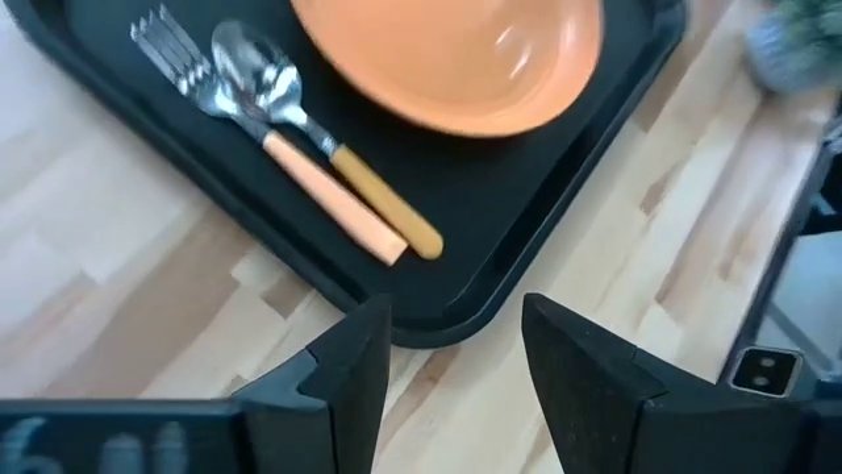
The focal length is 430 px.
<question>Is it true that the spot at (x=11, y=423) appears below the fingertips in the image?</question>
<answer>yes</answer>
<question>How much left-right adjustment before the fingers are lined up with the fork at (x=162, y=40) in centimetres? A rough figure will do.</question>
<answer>left by 17</answer>
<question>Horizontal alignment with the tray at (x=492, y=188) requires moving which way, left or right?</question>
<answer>right</answer>
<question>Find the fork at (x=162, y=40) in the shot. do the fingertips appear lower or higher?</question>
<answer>lower</answer>
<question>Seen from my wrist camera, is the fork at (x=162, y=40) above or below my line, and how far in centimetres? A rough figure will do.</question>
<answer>up by 8</answer>
